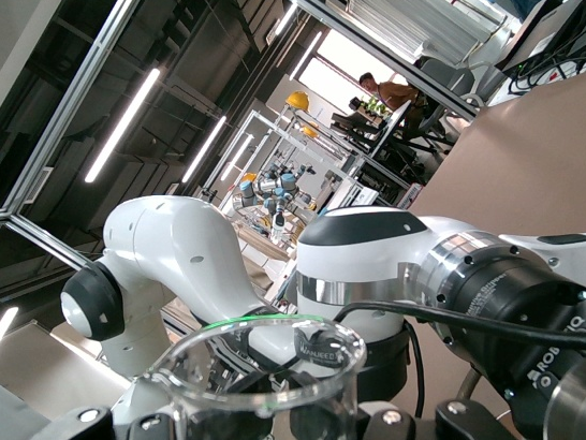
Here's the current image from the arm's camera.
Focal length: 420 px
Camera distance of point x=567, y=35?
About 36.8 inches.
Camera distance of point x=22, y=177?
About 56.4 inches.
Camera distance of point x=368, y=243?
About 13.1 inches.
